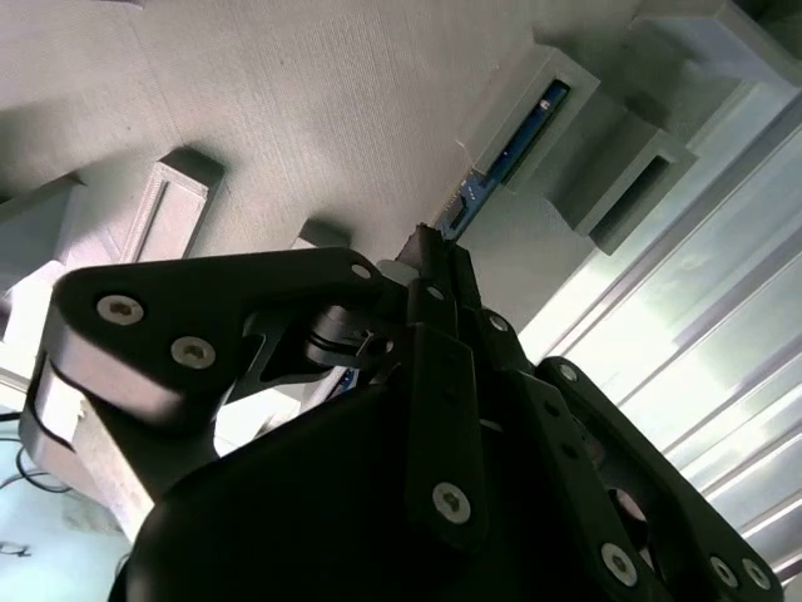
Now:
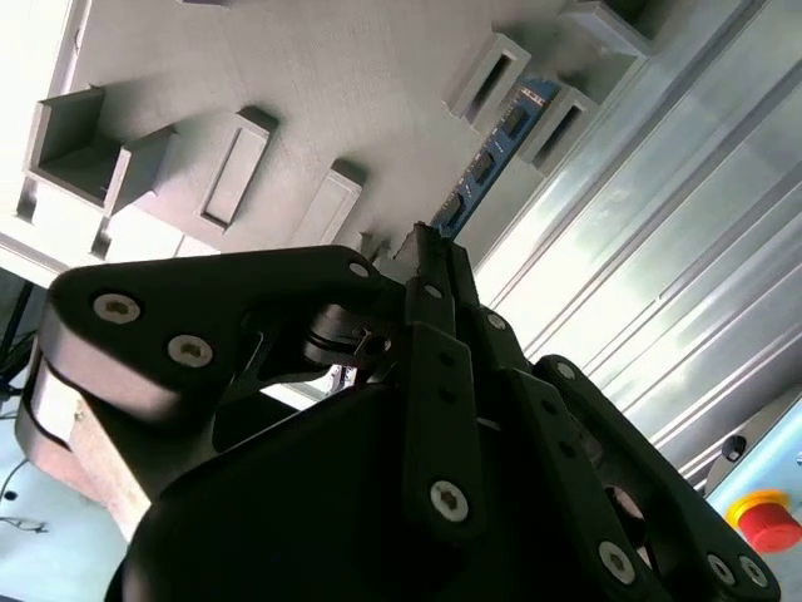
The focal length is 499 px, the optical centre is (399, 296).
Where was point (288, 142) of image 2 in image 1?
[240, 196]
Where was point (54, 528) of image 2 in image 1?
[36, 552]
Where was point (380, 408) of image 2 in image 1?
on the gripper
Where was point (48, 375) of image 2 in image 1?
on the gripper
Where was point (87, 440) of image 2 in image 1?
on the gripper
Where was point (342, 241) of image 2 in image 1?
hidden
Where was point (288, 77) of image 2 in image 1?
[236, 107]
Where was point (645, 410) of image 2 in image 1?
hidden
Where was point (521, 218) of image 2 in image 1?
[561, 292]
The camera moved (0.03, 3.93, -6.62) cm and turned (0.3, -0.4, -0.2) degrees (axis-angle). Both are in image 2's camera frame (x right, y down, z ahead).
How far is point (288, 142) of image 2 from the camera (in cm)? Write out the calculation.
In image 1: (240, 196)
Lens distortion: small
Without the rotation = (240, 196) rotated by (-0.3, 0.4, 0.2) degrees = (244, 198)
Shift in y = 198 - 142 = 56 px
Pixels from centre = 198 - 296 = -98 px
Depth = (focal length × move down - pixels from centre × move ahead) / shift = (499 × 3.93 - (-98) × (-6.62)) / 56 = (1961.07 - 648.76) / 56 = 1312.31 / 56 = 23.4 cm
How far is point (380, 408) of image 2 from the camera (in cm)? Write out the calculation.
In image 1: it moves with the camera, so can't triangulate
Depth ≈ 8.7 cm
